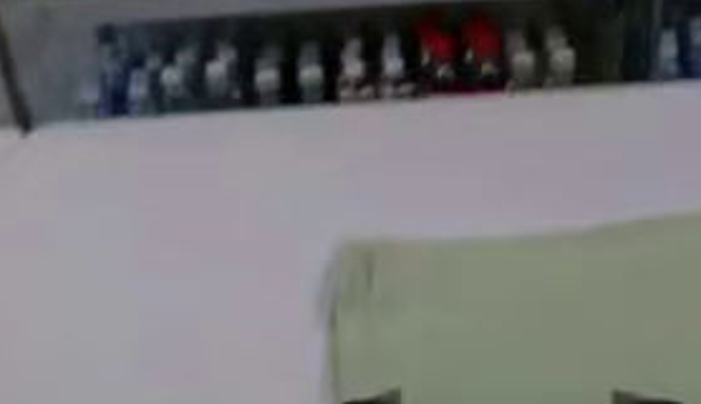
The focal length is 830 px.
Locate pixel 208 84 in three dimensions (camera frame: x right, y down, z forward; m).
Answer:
(-0.233, -0.197, 1.437)

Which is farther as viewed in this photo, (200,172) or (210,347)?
(200,172)

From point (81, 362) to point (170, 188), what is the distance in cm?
17.9

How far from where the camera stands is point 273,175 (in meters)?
0.61

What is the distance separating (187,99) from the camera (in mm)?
1433

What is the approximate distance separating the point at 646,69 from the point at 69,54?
0.99 metres

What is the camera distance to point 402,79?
1419 mm

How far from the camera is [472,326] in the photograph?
0.45 meters

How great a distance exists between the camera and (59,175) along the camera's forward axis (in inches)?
25.42

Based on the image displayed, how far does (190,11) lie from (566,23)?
2.341 ft

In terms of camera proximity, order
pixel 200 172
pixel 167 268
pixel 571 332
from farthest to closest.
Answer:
pixel 200 172, pixel 167 268, pixel 571 332

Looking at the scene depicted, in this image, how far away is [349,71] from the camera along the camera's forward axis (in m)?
1.42

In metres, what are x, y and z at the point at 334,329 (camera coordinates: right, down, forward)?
(-0.007, 0.070, 0.461)

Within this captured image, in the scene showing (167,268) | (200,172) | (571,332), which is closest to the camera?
(571,332)

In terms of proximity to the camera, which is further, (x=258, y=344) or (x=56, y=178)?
(x=56, y=178)

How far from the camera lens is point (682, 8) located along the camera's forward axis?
5.057ft

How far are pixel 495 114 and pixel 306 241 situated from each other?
0.696 feet

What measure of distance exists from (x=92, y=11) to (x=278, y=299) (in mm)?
1014

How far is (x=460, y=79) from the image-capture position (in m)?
1.42

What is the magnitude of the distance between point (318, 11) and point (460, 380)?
4.207 feet

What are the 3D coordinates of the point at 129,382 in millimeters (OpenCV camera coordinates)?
(-111, 93, 445)

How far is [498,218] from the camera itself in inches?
21.09

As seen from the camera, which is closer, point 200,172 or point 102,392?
point 102,392
